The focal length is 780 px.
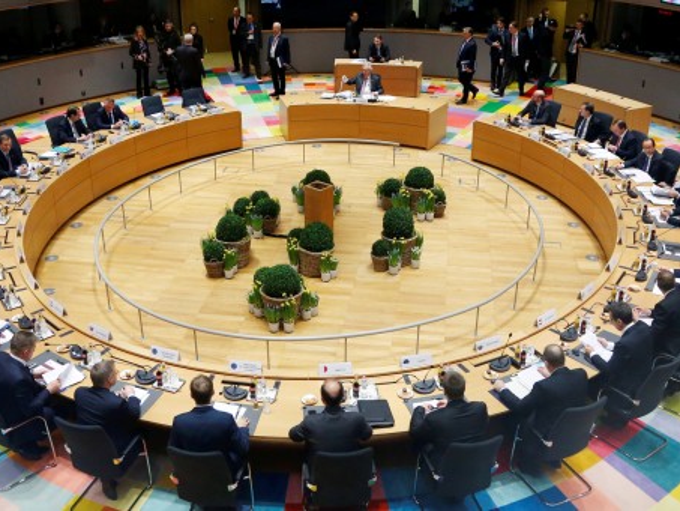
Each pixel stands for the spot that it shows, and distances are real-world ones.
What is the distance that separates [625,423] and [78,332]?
6.04 meters

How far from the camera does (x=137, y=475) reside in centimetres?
780

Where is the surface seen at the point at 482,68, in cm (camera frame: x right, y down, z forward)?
(410, -538, 2271)

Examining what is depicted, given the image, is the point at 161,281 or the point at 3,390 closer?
the point at 3,390

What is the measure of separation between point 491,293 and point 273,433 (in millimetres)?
5421

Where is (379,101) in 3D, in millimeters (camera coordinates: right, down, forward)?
(862, -3418, 17448)

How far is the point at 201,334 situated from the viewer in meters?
10.7

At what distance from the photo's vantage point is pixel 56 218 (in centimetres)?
1313

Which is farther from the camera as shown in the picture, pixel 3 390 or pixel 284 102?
pixel 284 102

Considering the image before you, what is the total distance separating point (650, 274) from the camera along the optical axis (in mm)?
9807

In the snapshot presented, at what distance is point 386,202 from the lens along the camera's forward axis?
1427 cm

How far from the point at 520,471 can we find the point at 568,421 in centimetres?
106

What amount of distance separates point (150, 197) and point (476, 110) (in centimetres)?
926

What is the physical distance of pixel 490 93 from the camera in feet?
70.7

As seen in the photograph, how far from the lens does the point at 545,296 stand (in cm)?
1158

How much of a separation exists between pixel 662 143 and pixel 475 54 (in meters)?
4.99

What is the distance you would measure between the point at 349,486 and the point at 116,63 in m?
17.4

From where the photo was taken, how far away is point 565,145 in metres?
14.7

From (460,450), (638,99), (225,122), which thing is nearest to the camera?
(460,450)

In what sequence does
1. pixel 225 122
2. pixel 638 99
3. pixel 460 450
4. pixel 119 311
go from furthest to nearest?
pixel 638 99, pixel 225 122, pixel 119 311, pixel 460 450

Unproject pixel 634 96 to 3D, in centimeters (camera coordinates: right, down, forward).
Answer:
(736, -397, 1992)

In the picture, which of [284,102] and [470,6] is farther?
[470,6]

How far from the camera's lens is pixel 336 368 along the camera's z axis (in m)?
7.86
